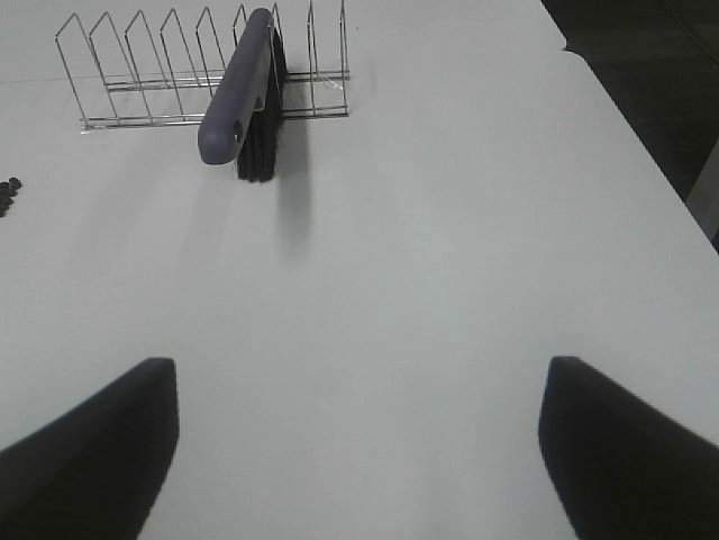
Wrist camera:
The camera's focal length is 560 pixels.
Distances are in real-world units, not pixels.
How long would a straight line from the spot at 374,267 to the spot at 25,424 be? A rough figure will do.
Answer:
284 mm.
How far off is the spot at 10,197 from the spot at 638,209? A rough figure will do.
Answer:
609 mm.
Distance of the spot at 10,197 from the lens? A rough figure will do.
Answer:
569 mm.
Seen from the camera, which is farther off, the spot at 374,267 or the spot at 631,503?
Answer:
The spot at 374,267.
